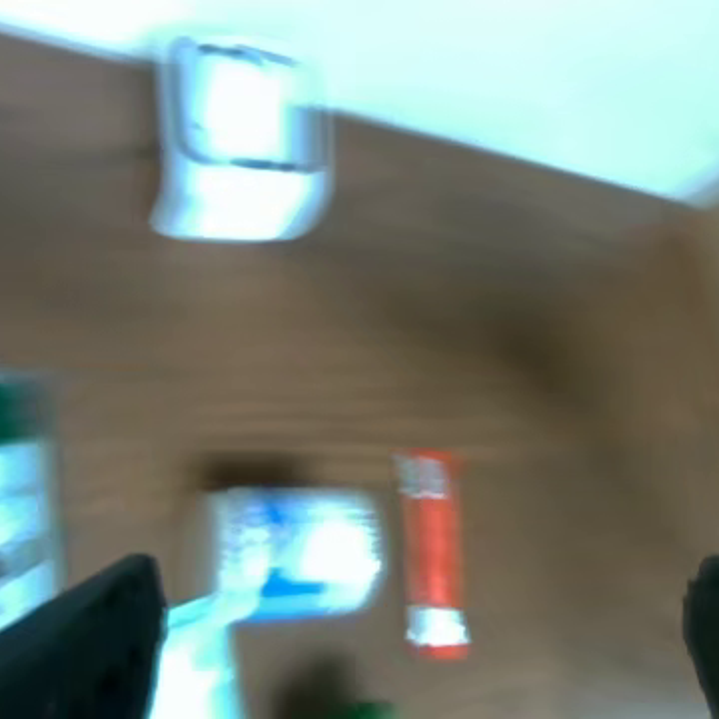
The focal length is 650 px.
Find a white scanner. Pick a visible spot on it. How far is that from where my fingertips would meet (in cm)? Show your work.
Where the fingertips would meet: pixel (418, 589), depth ≈ 9.5 cm
White scanner: pixel (244, 136), depth ≈ 44.7 cm
Forward = object depth - fingertip depth = 44.7 - 9.5 = 35.2 cm
Right of the fingertips ≈ -12.4 cm
Down from the fingertips ≈ -18.8 cm
Straight-line distance = √(forward² + right² + down²) = √(35.2² + (-12.4)² + (-18.8)²) = 41.8 cm
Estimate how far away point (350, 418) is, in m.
0.51
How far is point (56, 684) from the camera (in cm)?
7.5
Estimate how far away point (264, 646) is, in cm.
40.8
